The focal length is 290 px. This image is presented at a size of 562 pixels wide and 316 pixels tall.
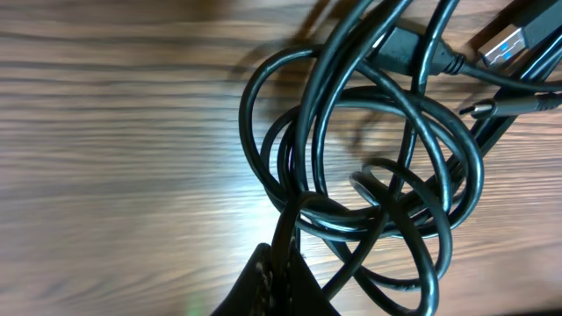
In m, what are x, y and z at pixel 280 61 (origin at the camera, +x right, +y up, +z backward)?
(0.000, 0.035, -0.102)

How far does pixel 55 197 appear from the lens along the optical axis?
142 millimetres

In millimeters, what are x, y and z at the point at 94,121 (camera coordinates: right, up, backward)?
(-77, 15, -117)

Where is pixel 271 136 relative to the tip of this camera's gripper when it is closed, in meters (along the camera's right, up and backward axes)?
(-0.003, 0.043, -0.025)

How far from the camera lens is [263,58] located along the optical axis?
4.23 inches

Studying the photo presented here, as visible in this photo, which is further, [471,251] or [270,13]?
[471,251]

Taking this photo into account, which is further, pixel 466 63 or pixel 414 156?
pixel 414 156

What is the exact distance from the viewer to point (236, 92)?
116mm

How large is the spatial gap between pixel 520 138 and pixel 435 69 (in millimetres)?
87

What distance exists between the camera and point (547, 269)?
28.3 centimetres

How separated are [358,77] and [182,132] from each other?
78mm

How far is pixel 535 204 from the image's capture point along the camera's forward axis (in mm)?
199

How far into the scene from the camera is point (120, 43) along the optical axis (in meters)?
0.098

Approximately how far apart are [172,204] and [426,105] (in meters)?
0.131

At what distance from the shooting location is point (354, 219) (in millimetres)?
109

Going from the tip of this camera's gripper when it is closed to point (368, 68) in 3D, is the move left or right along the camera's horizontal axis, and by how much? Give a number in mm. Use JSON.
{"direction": "right", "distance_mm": 30}

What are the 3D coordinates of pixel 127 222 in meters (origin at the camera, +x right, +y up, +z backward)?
(-0.087, -0.036, -0.161)

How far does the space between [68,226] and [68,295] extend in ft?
0.291

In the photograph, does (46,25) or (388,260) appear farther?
(388,260)

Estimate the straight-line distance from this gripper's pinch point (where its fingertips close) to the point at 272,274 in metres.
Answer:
0.020

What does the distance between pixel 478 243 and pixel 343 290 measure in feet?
0.392

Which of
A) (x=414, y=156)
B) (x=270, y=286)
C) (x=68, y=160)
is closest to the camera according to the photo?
(x=270, y=286)

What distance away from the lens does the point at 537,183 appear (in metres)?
0.182

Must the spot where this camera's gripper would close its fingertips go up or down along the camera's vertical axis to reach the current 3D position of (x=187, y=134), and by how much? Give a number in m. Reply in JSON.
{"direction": "up", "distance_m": 0.044}

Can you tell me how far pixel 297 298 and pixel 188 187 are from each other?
10.3 cm

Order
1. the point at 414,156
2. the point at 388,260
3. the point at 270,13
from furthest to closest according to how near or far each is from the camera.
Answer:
the point at 388,260 → the point at 414,156 → the point at 270,13

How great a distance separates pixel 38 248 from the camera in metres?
0.168
